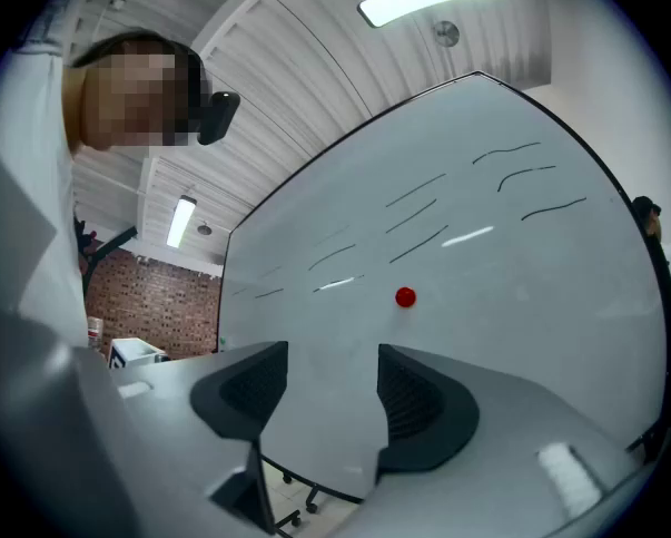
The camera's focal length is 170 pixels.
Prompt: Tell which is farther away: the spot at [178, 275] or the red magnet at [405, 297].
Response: the spot at [178, 275]

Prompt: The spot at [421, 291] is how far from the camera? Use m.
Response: 0.23 m

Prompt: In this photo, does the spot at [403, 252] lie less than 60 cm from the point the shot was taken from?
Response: yes

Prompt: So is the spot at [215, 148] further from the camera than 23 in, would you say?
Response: yes

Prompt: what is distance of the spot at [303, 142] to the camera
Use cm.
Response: 145 cm

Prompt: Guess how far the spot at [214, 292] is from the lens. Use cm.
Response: 297 cm

